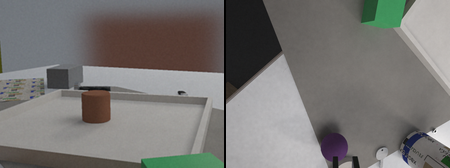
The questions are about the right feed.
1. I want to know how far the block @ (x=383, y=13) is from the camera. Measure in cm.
21.1
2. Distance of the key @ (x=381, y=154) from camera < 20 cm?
No.
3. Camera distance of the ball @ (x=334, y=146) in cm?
23.5
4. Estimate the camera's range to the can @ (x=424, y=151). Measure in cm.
29.3
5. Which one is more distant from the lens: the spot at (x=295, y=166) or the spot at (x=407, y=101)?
spot at (x=407, y=101)
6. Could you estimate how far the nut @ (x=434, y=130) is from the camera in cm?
36.2
